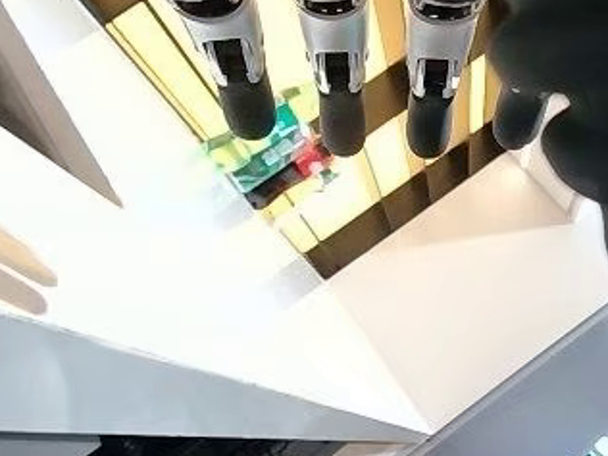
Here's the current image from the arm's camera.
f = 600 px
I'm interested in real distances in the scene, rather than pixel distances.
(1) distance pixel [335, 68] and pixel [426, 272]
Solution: 1.20m
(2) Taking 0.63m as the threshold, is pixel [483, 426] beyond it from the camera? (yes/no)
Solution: yes
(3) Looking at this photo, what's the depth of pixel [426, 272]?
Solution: 1.33m
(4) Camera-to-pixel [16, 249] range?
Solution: 0.18m
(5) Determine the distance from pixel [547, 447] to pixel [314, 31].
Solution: 1.44m
